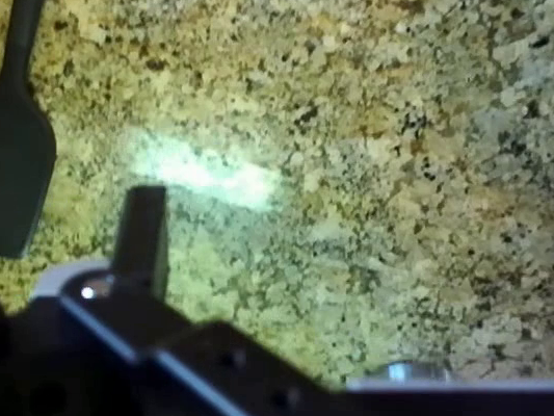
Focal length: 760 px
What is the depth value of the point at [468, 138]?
About 613 millimeters.
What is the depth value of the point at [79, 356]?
About 112 millimeters.
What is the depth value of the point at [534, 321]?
About 702 millimeters.
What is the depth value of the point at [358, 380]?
About 744 millimeters.
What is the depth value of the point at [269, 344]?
About 734 millimeters.
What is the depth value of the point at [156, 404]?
About 95 millimeters.
